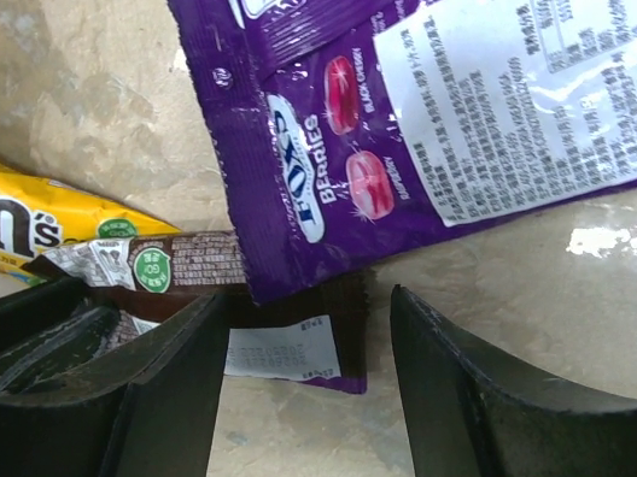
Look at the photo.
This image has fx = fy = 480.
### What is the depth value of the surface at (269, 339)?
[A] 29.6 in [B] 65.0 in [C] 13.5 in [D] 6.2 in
D

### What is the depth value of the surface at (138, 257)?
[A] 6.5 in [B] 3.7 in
A

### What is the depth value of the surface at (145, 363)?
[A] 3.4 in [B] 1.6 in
A

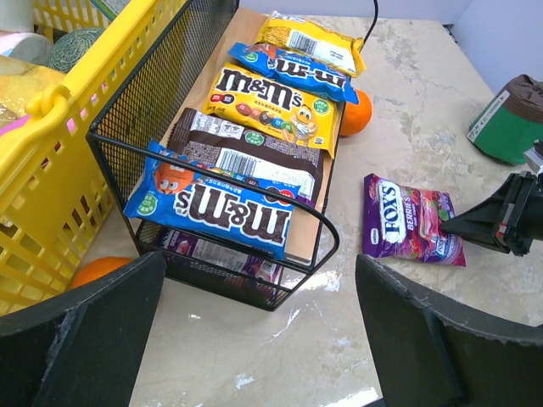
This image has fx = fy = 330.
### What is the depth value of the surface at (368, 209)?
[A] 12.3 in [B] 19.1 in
B

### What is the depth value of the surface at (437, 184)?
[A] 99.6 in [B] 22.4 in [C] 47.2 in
B

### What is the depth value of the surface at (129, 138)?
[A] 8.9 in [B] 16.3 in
A

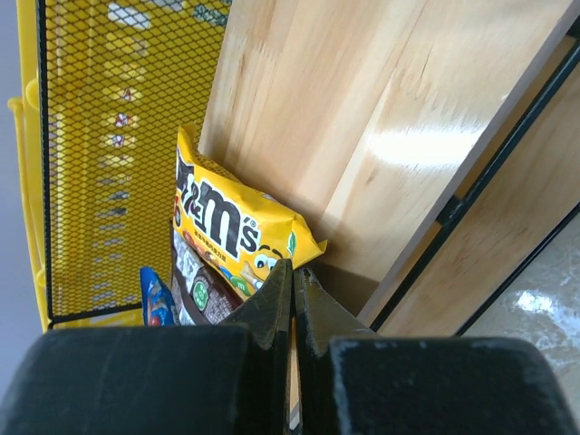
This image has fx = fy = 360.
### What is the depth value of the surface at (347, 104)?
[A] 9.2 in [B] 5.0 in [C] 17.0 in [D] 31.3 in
B

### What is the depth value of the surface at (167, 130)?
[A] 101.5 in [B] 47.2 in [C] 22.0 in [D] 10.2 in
D

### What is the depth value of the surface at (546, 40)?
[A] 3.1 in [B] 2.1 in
A

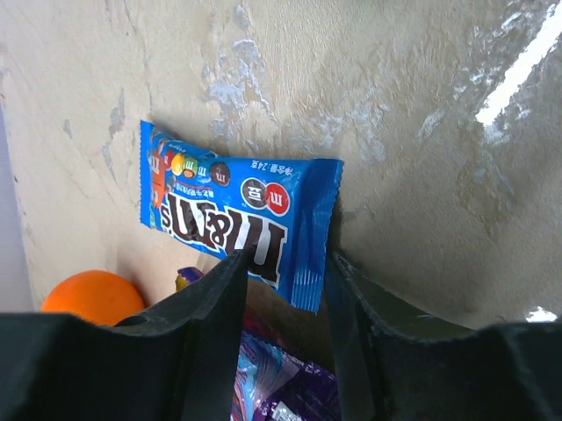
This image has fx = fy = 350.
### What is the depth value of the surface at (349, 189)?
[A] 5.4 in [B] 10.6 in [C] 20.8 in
A

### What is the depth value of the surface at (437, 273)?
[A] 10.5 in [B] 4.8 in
B

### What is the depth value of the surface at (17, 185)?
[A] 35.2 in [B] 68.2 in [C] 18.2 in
C

